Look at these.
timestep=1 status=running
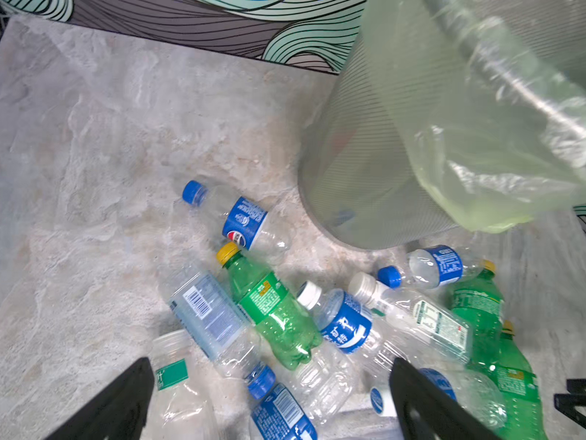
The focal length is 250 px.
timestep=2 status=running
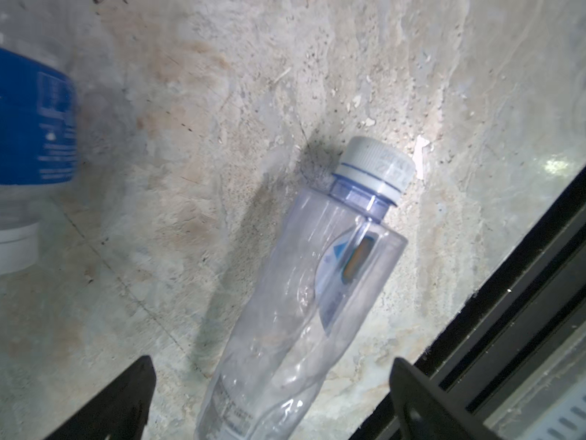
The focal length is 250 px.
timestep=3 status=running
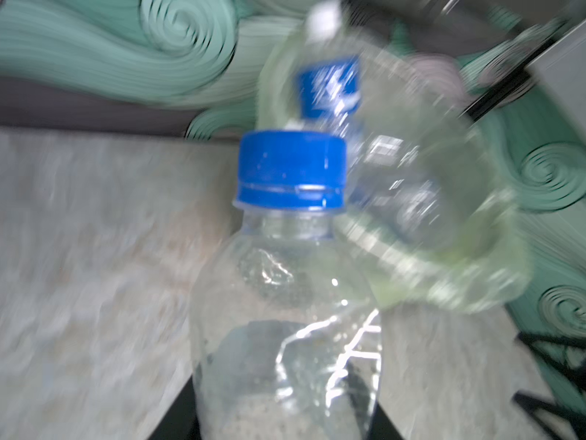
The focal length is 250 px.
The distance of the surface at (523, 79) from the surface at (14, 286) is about 1041 millimeters.
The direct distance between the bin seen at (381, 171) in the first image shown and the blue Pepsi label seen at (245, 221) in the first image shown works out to 164 millimeters.
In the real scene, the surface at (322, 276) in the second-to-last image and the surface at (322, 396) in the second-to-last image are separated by 123 millimeters, point to point.
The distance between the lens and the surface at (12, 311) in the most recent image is 276 millimeters.
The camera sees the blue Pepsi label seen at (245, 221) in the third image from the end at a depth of 305 millimeters.
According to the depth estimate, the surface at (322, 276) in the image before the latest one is 106 millimeters from the camera.
